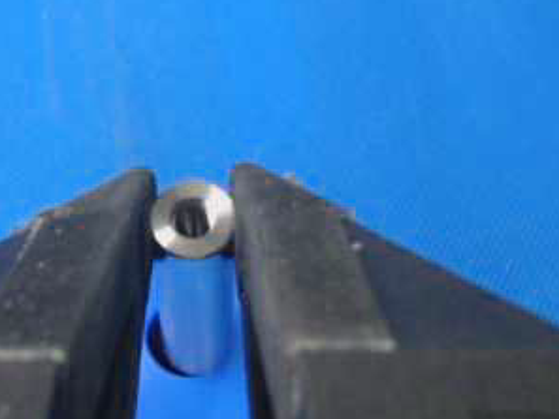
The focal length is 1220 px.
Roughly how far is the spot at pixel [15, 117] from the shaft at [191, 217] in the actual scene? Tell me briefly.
0.119 meters

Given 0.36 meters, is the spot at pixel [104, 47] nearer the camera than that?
yep

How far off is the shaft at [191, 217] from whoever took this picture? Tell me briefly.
Close to 0.158 meters.

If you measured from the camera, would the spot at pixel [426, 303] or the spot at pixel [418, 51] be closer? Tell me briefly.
Going with the spot at pixel [426, 303].

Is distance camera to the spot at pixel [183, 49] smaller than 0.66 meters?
yep

